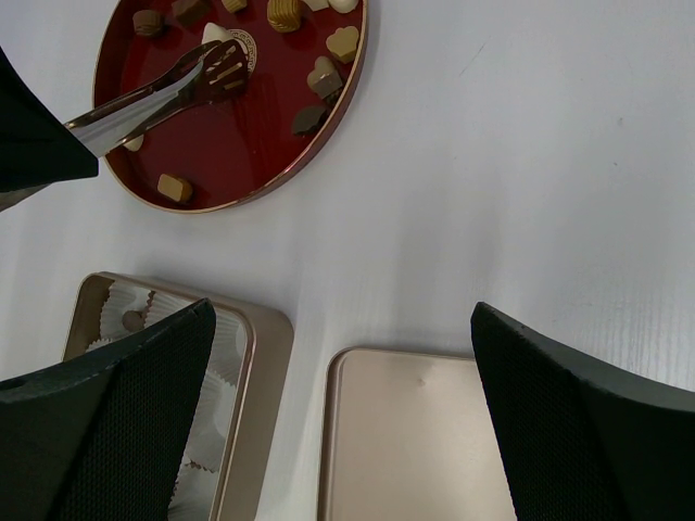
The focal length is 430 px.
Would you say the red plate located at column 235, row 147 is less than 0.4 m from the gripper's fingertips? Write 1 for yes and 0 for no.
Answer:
1
